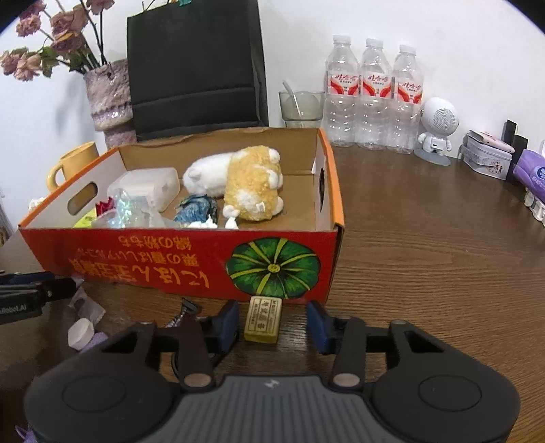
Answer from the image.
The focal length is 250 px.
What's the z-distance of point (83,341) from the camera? That's 14.6 cm.
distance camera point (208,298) I'd estimate 19.3 cm.
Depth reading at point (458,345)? About 14.2 cm.
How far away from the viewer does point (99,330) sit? Estimated at 16.6 cm.
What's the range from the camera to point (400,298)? Estimated at 18.4 cm.
